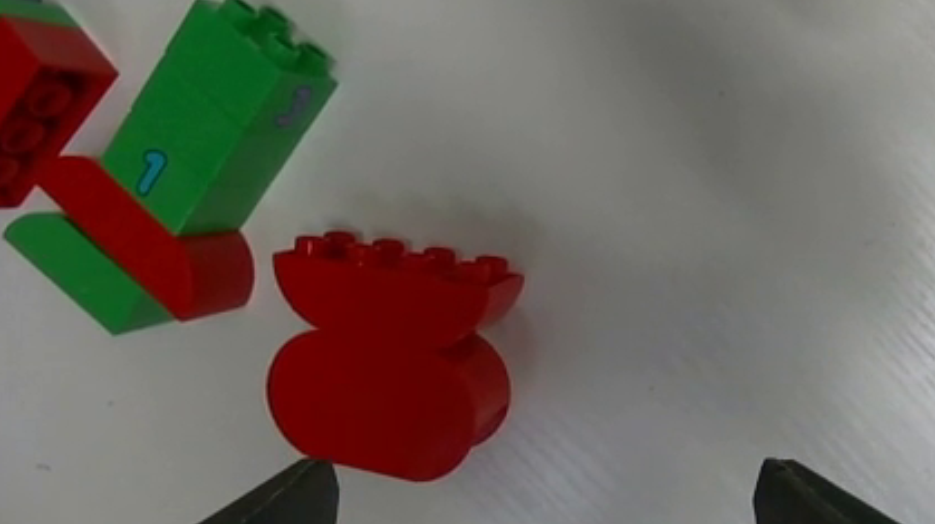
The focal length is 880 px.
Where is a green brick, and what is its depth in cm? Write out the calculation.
Position in the image: (47, 241)
Edge pixels: (23, 217), (146, 327)
Size in pixels = sqrt((146 - 23)^2 + (327 - 217)^2) = 165 px
Actual size: about 4.8 cm
Depth = focal length * actual size / size in pixels = 880 * 4.8 / 165 = 25.6 cm
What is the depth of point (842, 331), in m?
0.235
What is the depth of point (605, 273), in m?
0.248
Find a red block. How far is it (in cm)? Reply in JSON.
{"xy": [34, 79], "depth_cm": 25.0}
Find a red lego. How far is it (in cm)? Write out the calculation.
Position in the image: (387, 290)
Edge pixels: (275, 271), (506, 309)
Size in pixels = sqrt((506 - 275)^2 + (309 - 271)^2) = 234 px
Actual size: about 6.4 cm
Depth = focal length * actual size / size in pixels = 880 * 6.4 / 234 = 24.1 cm
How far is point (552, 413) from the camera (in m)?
0.261
